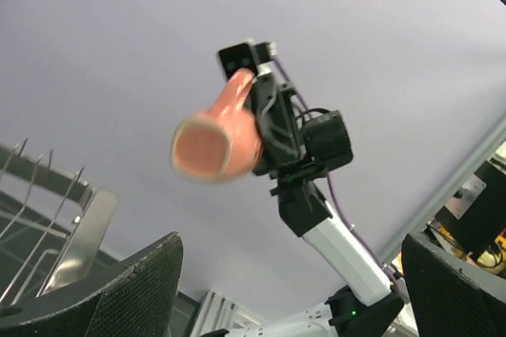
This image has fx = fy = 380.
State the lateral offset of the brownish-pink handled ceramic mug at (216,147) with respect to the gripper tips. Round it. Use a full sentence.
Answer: The off-center distance of the brownish-pink handled ceramic mug at (216,147) from the gripper centerline is 0.05 meters left.
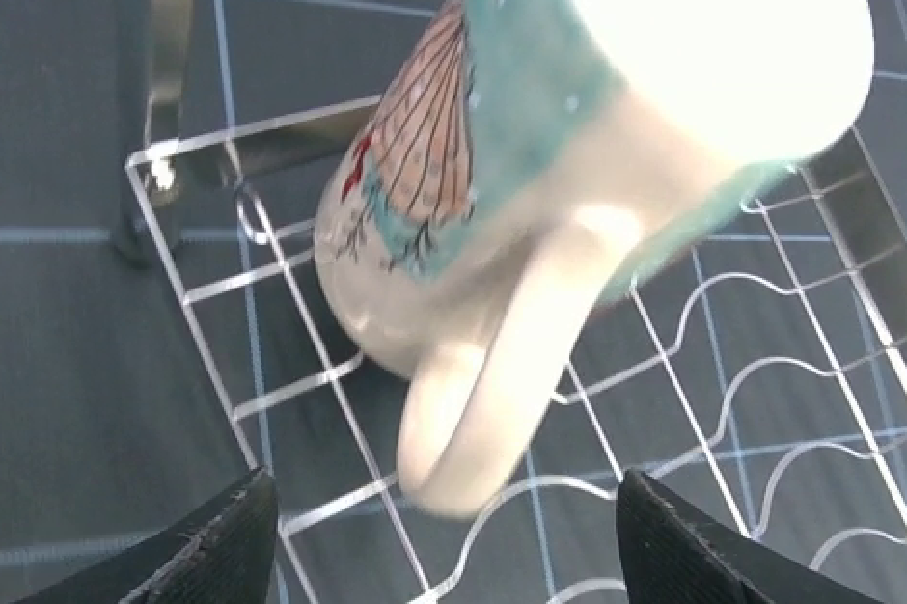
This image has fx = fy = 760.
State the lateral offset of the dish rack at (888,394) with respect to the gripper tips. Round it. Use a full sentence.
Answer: The off-center distance of the dish rack at (888,394) from the gripper centerline is 0.23 meters right.
